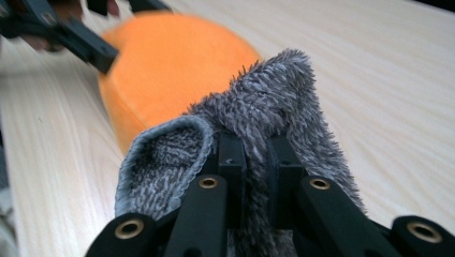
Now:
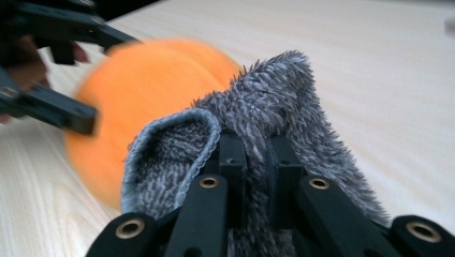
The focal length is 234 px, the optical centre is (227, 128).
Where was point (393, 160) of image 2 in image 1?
[392, 165]
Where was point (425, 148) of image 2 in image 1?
[424, 160]
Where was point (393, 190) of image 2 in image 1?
[385, 190]
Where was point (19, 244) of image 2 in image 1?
[62, 175]
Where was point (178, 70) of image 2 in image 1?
[222, 52]
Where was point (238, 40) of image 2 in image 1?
[271, 25]
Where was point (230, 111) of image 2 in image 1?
moved
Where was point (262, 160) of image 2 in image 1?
moved
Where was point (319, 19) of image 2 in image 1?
[354, 18]
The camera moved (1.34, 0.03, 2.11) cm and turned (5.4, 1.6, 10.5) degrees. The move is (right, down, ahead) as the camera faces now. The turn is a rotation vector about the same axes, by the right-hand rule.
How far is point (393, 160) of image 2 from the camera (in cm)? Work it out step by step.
Same point in image 1: (392, 165)
Lens distortion: small
Corrected for the turn = (392, 165) rotated by (-5.4, -1.6, -10.5) degrees = (390, 157)
Parallax in x = 390 - 393 = -3 px, too small to triangulate
Depth by eye ≈ 17.0 cm
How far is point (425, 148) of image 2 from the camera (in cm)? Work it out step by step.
Same point in image 1: (424, 160)
Lens distortion: small
Corrected for the turn = (424, 160) rotated by (-5.4, -1.6, -10.5) degrees = (419, 146)
Parallax in x = 419 - 425 = -6 px, too small to triangulate
Depth by eye ≈ 17.4 cm
